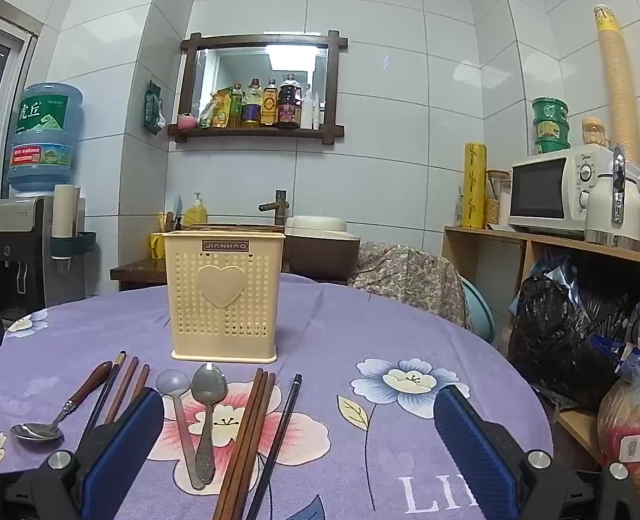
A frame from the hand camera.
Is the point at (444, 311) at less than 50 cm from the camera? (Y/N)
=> N
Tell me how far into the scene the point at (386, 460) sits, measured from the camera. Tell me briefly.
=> 22.6 cm, roughly.
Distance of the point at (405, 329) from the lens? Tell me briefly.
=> It's 55.4 cm away.
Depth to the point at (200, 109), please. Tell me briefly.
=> Roughly 140.7 cm.
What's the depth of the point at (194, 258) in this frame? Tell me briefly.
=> Maybe 36.3 cm.
